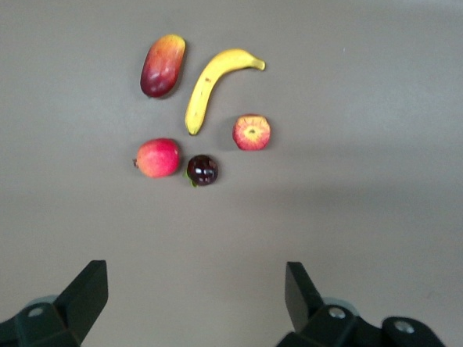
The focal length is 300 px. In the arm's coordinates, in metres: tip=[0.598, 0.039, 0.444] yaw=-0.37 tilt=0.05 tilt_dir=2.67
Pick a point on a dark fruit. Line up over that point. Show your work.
Dark fruit: at (202, 169)
Going straight down, the gripper lands at: (222, 175)
Gap right in the image ≈ -0.034 m
Gap up in the image ≈ 0.018 m
Image right, in the arm's axes = (cos(yaw), sin(yaw)) = (cos(-0.37), sin(-0.37)) = (0.932, -0.362)
Image up, in the arm's axes = (-sin(yaw), cos(yaw)) = (0.362, 0.932)
Move = gap right × image right + gap up × image up = -0.034 × (0.932, -0.362) + 0.018 × (0.362, 0.932) = (-0.025, 0.029) m
Goal = tip + move = (0.598, 0.039) + (-0.025, 0.029) = (0.573, 0.068) m
Distance to move = √((-0.025)² + 0.029²) = 0.038 m
Lined up already (within 0.02 m)? 0.038 ≥ 0.02, so no
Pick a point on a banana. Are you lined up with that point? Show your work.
Banana: at (208, 89)
Going straight down, the gripper lands at: (222, 175)
Gap right in the image ≈ -0.020 m
Gap up in the image ≈ 0.164 m
Image right, in the arm's axes = (cos(yaw), sin(yaw)) = (cos(-0.37), sin(-0.37)) = (0.932, -0.362)
Image up, in the arm's axes = (-sin(yaw), cos(yaw)) = (0.362, 0.932)
Move = gap right × image right + gap up × image up = -0.020 × (0.932, -0.362) + 0.164 × (0.362, 0.932) = (0.041, 0.160) m
Goal = tip + move = (0.598, 0.039) + (0.041, 0.160) = (0.639, 0.199) m
Distance to move = √(0.041² + 0.160²) = 0.165 m
Lined up (within 0.02 m)? 0.165 ≥ 0.02, so no
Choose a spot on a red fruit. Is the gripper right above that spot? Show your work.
Red fruit: at (158, 157)
Going straight down, the gripper lands at: (222, 175)
Gap right in the image ≈ -0.111 m
Gap up in the image ≈ 0.042 m
Image right, in the arm's axes = (cos(yaw), sin(yaw)) = (cos(-0.37), sin(-0.37)) = (0.932, -0.362)
Image up, in the arm's axes = (-sin(yaw), cos(yaw)) = (0.362, 0.932)
Move = gap right × image right + gap up × image up = -0.111 × (0.932, -0.362) + 0.042 × (0.362, 0.932) = (-0.088, 0.079) m
Goal = tip + move = (0.598, 0.039) + (-0.088, 0.079) = (0.510, 0.118) m
Distance to move = √((-0.088)² + 0.079²) = 0.118 m
Lined up (within 0.02 m)? 0.118 ≥ 0.02, so no
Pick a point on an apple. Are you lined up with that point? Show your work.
Apple: at (252, 132)
Going straight down, the gripper lands at: (222, 175)
Gap right in the image ≈ 0.058 m
Gap up in the image ≈ 0.083 m
Image right, in the arm's axes = (cos(yaw), sin(yaw)) = (cos(-0.37), sin(-0.37)) = (0.932, -0.362)
Image up, in the arm's axes = (-sin(yaw), cos(yaw)) = (0.362, 0.932)
Move = gap right × image right + gap up × image up = 0.058 × (0.932, -0.362) + 0.083 × (0.362, 0.932) = (0.084, 0.056) m
Goal = tip + move = (0.598, 0.039) + (0.084, 0.056) = (0.682, 0.095) m
Distance to move = √(0.084² + 0.056²) = 0.101 m
Lined up (within 0.02 m)? 0.101 ≥ 0.02, so no
